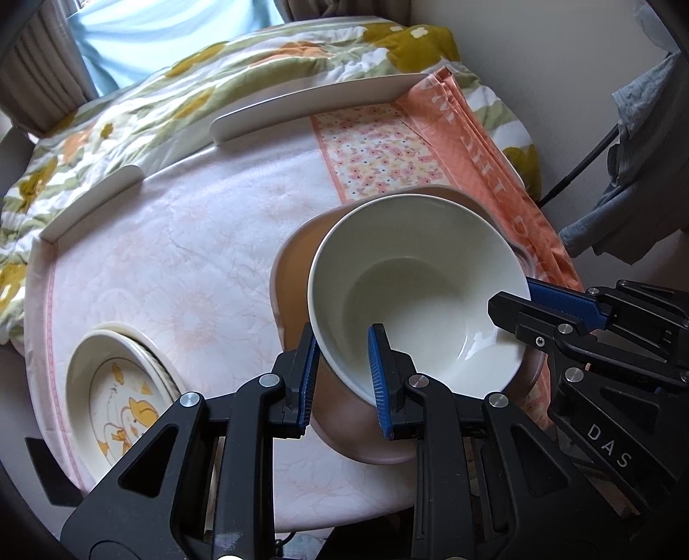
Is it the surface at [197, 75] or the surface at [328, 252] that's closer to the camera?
the surface at [328, 252]

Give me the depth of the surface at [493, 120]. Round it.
0.49 meters

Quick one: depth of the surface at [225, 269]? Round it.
0.21 meters

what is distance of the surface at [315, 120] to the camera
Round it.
0.26 meters

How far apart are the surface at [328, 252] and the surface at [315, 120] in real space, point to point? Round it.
0.21 meters

